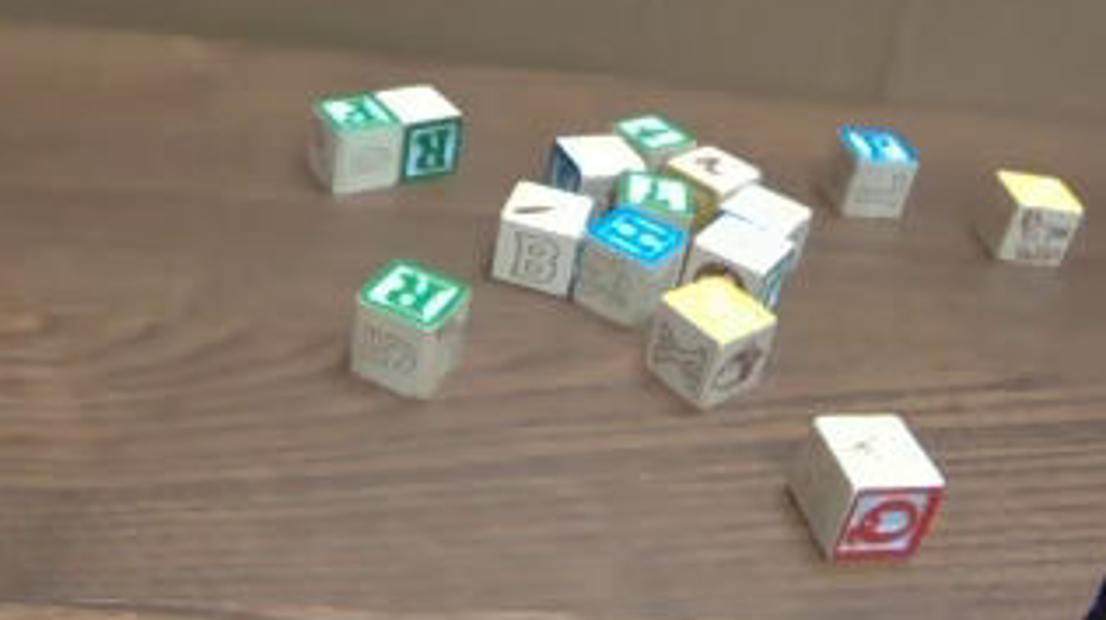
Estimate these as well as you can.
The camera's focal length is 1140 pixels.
<question>The small cube near (x=708, y=341) — how wide is it in reality? Report lengths in mm. No need to be exact.</question>
<answer>45 mm</answer>
<question>I need to know which is nearer the camera, the white cube near (x=1027, y=215) or the small cube near (x=708, y=341).</question>
<answer>The closer one is the small cube.</answer>
